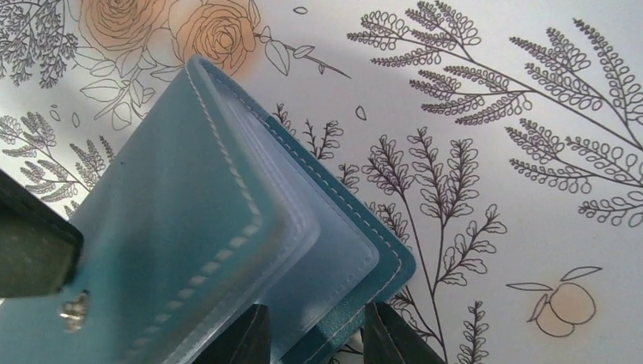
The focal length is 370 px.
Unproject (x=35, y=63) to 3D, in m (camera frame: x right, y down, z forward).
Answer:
(-0.107, -0.045, 0.136)

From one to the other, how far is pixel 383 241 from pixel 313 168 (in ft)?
0.089

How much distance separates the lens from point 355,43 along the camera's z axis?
10.3 cm

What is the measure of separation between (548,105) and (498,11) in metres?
0.026

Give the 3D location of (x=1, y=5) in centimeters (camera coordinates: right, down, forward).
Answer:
(-12.5, -6.9, 14.3)

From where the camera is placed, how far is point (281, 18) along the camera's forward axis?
0.109m

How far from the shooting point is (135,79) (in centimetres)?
12.3

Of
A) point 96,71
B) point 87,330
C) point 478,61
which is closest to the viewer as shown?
point 87,330

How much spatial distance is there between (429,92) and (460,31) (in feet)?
0.056

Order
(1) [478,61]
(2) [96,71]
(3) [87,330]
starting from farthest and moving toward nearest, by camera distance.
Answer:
(2) [96,71] → (1) [478,61] → (3) [87,330]

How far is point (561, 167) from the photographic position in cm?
8.7

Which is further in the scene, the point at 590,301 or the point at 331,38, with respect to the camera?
the point at 331,38

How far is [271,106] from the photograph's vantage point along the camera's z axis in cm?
10.8

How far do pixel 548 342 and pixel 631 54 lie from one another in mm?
68

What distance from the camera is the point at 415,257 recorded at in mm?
94

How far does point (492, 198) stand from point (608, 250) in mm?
27

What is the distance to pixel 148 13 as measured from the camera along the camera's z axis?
123mm

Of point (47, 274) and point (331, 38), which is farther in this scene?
point (331, 38)

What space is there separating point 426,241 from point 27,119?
14.9cm

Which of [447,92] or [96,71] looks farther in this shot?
[96,71]

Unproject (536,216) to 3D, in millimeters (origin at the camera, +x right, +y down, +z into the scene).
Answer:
(51, 8, 88)

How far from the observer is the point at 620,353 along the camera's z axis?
82 mm

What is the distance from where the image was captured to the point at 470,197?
92 mm
